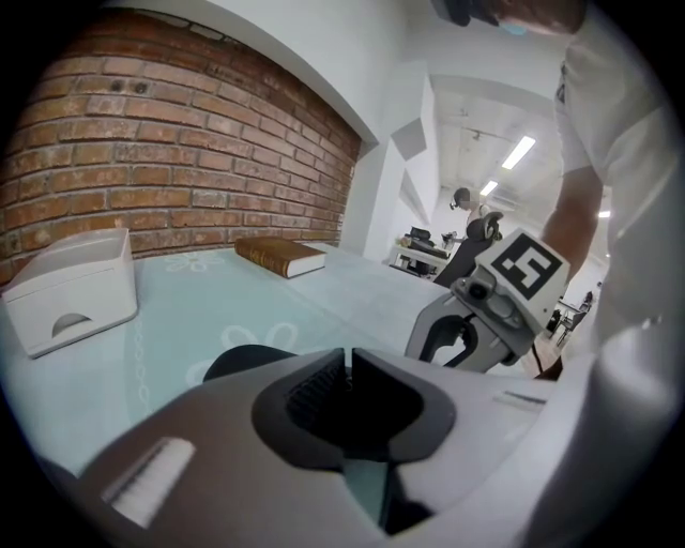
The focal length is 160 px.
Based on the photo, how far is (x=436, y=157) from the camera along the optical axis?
255.1cm

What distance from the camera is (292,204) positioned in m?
0.67

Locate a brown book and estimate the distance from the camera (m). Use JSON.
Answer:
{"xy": [280, 255], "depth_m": 0.355}

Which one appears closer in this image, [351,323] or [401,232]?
[351,323]

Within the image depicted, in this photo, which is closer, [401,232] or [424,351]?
[424,351]

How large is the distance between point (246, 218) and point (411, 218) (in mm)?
3026

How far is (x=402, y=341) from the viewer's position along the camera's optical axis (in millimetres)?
231

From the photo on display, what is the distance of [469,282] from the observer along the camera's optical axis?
13.5 cm

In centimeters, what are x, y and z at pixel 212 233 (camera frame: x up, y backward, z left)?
(12.7, -43.8, 43.4)

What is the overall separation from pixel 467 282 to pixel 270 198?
0.67 m

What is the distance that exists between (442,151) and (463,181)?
5.521ft

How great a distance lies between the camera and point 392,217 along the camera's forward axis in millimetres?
1188

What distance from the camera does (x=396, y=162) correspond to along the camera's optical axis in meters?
0.96

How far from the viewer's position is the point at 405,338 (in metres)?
0.24

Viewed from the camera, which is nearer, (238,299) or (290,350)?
(290,350)

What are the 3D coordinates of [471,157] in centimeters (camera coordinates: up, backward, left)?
(258.4, -260.9, -286.3)

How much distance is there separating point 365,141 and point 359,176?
0.22 metres

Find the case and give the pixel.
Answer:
(246, 362)

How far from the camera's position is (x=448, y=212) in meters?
4.24
